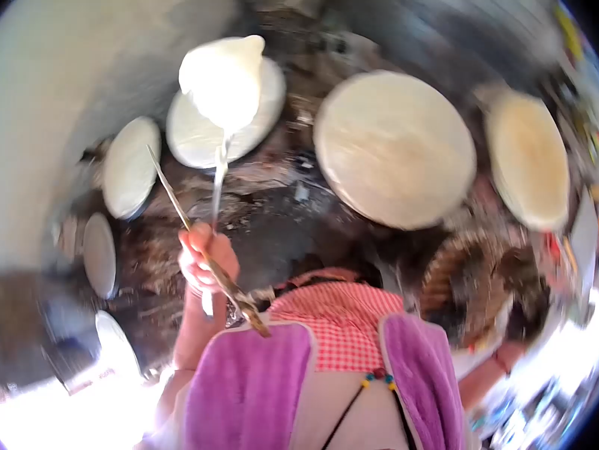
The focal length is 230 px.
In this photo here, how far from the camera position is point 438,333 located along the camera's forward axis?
26.5 cm

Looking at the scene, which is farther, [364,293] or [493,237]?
[493,237]

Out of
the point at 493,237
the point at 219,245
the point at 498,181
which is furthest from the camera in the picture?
the point at 493,237

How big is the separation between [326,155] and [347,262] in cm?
85.3

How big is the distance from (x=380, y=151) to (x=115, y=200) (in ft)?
2.994

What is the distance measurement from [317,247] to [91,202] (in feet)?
4.597

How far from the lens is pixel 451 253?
524 mm

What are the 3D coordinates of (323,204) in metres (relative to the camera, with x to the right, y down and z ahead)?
(0.135, -0.115, 1.315)

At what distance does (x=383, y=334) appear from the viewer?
0.257 metres

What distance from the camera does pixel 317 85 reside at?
120.4 cm

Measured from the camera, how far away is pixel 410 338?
9.66 inches

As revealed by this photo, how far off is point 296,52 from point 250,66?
4.284 feet

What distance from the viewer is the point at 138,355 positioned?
85.2cm

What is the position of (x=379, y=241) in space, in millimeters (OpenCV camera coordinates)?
(410, 85, 1120)

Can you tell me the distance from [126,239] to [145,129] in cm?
48.1

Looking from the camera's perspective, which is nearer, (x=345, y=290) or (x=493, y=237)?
(x=345, y=290)

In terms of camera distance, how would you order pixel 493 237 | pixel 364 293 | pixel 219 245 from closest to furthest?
pixel 219 245 → pixel 364 293 → pixel 493 237

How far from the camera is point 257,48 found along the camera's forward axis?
0.151 m

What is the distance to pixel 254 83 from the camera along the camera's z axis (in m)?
0.166

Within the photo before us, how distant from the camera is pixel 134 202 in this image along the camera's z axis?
0.662 m

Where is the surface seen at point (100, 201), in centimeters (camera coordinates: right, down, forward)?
(-114.5, -13.3, 95.5)

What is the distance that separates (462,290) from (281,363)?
57.4 centimetres
